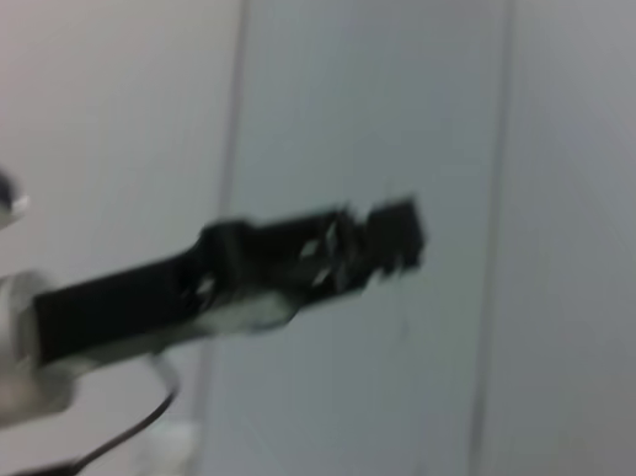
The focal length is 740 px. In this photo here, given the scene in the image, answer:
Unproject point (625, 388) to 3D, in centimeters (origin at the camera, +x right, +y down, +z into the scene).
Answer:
(21.4, 10.4, 51.9)

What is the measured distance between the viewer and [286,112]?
0.893 meters

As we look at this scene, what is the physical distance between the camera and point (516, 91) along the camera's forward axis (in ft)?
2.095

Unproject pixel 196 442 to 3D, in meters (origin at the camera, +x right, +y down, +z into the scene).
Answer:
(-0.069, 0.116, 0.427)

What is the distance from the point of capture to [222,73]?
0.960 metres

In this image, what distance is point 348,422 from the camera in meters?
0.724

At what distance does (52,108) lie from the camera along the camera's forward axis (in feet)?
2.774

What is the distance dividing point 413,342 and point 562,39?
28.9cm

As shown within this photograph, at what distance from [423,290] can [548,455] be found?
7.24 inches

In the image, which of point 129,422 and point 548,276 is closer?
point 548,276

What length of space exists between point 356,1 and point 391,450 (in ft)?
1.563

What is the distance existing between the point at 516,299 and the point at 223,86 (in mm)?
516

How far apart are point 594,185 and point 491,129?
4.65 inches

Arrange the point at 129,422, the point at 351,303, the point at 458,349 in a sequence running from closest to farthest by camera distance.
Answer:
the point at 458,349
the point at 351,303
the point at 129,422

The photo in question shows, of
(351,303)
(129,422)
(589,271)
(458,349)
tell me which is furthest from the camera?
(129,422)

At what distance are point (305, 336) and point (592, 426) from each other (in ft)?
1.105

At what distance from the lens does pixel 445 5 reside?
716 millimetres

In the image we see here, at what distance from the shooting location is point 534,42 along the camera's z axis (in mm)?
631

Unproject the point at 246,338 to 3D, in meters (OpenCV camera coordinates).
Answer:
(-0.084, 0.119, 0.879)

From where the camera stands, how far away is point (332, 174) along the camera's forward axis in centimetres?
80.7

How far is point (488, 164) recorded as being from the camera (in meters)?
0.647

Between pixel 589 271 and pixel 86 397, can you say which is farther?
pixel 86 397
